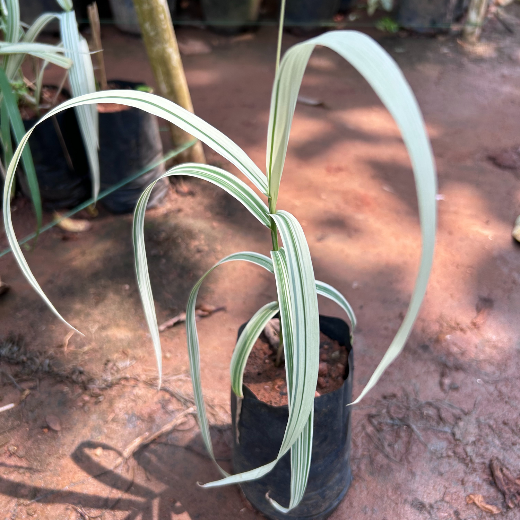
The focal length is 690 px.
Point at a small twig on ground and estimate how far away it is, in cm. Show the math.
Position in the image: (152, 437)
Edges: (114, 464), (195, 408)
Span in the image = √((195 - 114)² + (464 - 408)²) = 98 px
True span ≈ 10.3 cm
Depth = focal length · true span / span in the image = 690 · 10.3 / 98 = 72.5 cm
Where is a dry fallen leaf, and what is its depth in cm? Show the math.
Position in the image: (72, 224)
Edges: (54, 217), (90, 228)
Span in the image = √((90 - 54)² + (228 - 217)²) = 38 px
True span ≈ 5.3 cm
Depth = focal length · true span / span in the image = 690 · 5.3 / 38 = 96.2 cm
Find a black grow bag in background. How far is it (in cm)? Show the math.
Position in the image: (130, 155)
Edges: (126, 81), (132, 210)
Span in the image = √((132 - 126)² + (210 - 81)²) = 129 px
True span ≈ 17.8 cm
Depth = focal length · true span / span in the image = 690 · 17.8 / 129 = 95.2 cm
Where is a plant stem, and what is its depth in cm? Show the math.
Position in the image: (273, 227)
Edges: (270, 197), (276, 250)
Span in the image = √((276 - 270)² + (250 - 197)²) = 53 px
True span ≈ 4.2 cm
Depth = focal length · true span / span in the image = 690 · 4.2 / 53 = 54.7 cm
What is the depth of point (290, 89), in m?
0.456
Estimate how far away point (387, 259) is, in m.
0.910
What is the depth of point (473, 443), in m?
0.713
